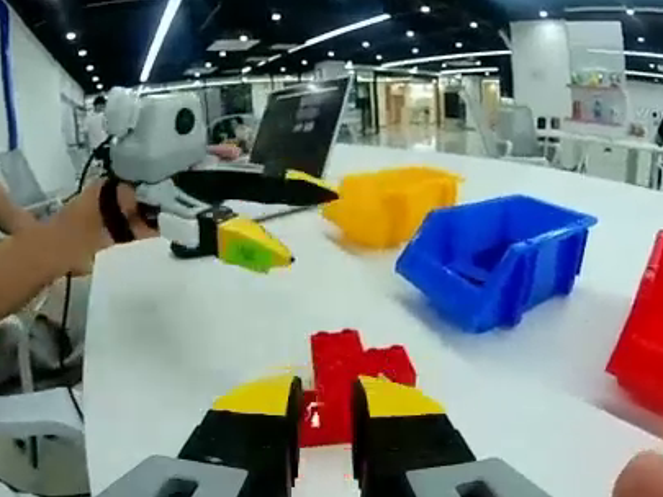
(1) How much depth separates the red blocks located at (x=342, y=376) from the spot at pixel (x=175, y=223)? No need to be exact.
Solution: 4 cm.
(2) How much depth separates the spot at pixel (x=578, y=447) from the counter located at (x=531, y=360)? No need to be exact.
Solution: 8 cm.
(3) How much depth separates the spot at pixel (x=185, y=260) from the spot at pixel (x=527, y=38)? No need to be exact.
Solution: 348 cm.
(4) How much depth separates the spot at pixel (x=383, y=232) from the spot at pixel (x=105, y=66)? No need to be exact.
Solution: 404 cm.
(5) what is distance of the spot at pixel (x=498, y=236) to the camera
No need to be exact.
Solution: 35 cm.
